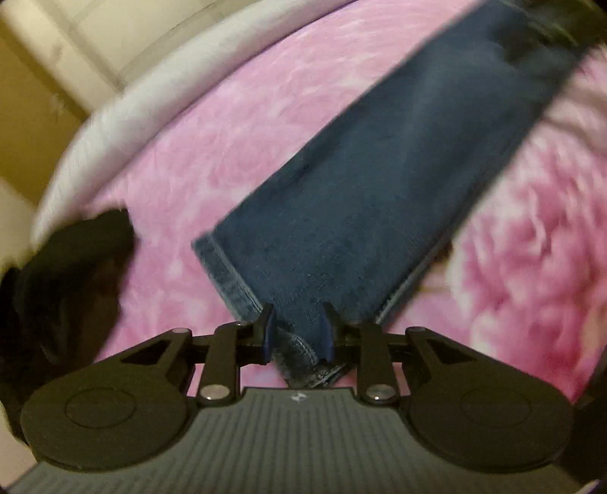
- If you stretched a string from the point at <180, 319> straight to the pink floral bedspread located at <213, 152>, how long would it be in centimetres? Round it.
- 30 centimetres
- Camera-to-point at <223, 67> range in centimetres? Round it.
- 62 centimetres
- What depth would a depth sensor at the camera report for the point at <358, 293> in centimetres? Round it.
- 15 centimetres
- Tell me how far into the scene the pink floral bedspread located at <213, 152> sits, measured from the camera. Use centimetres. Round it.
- 43 centimetres
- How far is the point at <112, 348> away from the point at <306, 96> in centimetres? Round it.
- 44 centimetres
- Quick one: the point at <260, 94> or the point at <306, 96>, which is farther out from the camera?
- The point at <260, 94>
